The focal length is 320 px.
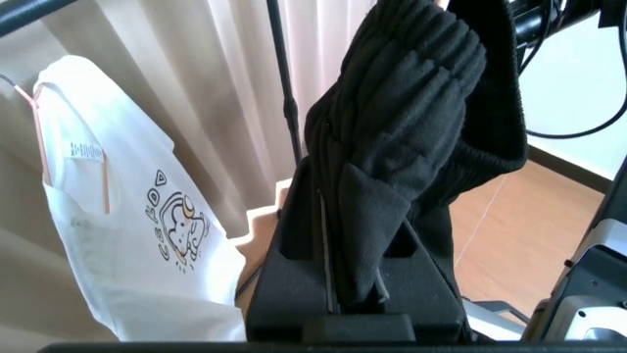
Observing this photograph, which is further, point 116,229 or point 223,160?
point 223,160

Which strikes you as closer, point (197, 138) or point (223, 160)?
point (197, 138)

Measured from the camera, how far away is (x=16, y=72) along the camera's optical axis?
1.587 feet

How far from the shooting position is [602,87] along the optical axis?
1231 millimetres

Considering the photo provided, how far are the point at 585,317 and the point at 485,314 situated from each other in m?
0.65

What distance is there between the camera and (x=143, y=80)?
0.64 meters

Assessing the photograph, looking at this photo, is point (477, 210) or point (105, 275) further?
point (477, 210)

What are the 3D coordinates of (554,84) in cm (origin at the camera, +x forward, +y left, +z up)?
(133.5, -102.0, 38.2)

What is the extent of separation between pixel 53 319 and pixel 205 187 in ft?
1.68

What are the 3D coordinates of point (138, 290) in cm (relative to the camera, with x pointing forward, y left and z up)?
(39.9, 22.0, -14.6)

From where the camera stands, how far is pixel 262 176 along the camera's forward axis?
128.6cm

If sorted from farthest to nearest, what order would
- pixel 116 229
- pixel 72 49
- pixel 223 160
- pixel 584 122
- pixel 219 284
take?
pixel 584 122 > pixel 223 160 > pixel 219 284 > pixel 72 49 > pixel 116 229

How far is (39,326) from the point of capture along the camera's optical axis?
79.7 cm

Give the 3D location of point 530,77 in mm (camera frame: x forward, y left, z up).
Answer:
(1380, -948, 425)

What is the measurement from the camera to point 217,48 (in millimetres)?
766

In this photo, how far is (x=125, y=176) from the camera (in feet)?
1.62

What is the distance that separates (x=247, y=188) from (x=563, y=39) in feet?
4.45

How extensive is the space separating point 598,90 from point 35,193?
1.81 meters

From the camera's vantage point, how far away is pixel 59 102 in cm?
39.2

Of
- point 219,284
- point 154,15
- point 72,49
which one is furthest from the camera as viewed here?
point 219,284

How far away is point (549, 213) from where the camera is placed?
1.41 metres

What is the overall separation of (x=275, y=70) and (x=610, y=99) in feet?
4.26

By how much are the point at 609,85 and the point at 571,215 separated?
1.806ft
